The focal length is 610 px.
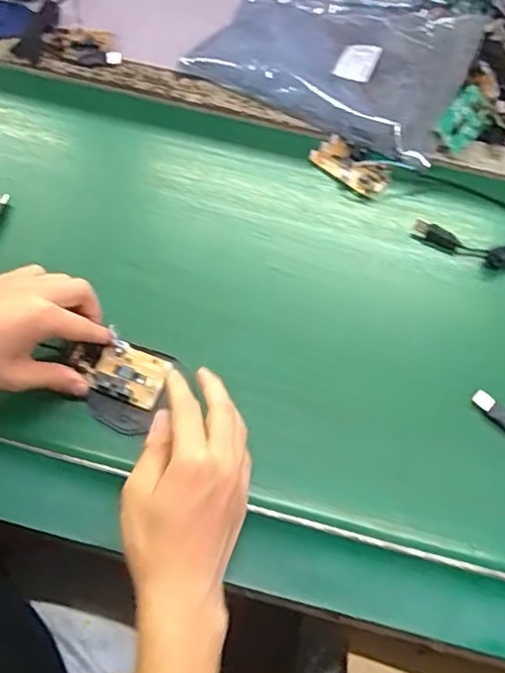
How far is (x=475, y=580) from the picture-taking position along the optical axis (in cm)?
45.6

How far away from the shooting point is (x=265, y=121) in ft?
2.220

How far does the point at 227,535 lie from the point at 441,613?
6.60 inches

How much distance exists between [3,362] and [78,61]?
0.433m

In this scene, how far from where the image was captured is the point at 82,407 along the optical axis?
0.495m

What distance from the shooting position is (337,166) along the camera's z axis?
0.638 m

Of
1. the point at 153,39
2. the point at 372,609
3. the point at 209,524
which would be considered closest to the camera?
the point at 209,524

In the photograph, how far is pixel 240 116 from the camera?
2.229 ft

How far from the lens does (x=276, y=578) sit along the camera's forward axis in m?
0.438

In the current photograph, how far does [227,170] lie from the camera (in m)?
0.631

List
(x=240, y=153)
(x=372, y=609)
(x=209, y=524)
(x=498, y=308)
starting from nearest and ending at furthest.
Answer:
(x=209, y=524), (x=372, y=609), (x=498, y=308), (x=240, y=153)

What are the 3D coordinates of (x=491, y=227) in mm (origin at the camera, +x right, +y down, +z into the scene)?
(235, -107, 607)

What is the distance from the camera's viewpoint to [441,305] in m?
0.578

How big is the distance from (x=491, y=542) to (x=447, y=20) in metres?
0.568

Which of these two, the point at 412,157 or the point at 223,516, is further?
the point at 412,157

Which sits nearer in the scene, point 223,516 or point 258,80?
point 223,516

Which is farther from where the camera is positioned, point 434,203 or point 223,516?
point 434,203

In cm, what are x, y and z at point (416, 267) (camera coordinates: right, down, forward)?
(15.8, -6.6, 59.3)

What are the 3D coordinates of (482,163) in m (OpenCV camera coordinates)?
(0.248, -0.187, 0.666)

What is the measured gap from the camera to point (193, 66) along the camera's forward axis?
696 mm

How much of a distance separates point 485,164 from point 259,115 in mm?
252

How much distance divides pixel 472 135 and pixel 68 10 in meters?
0.506

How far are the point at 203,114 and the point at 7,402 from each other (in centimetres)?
38.1
